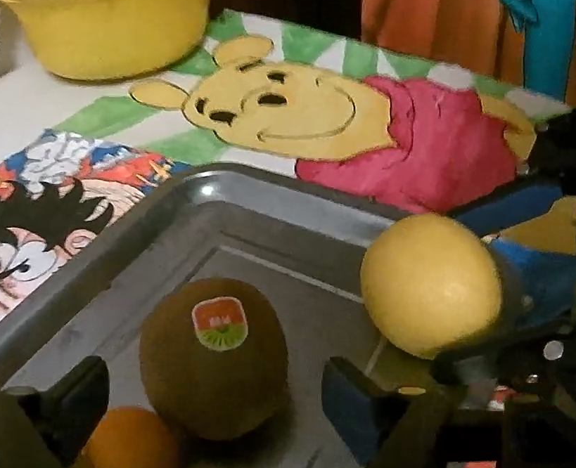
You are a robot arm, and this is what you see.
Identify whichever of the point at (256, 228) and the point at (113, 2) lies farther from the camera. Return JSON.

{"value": "point at (113, 2)"}

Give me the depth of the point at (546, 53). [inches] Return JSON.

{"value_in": 23.5}

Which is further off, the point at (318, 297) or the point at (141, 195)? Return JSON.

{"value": "point at (141, 195)"}

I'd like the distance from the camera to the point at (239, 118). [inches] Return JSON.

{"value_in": 15.2}

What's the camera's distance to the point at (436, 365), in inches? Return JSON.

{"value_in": 7.3}

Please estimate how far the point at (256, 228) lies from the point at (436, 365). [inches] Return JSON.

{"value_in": 5.3}

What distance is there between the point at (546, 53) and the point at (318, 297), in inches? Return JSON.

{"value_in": 21.6}

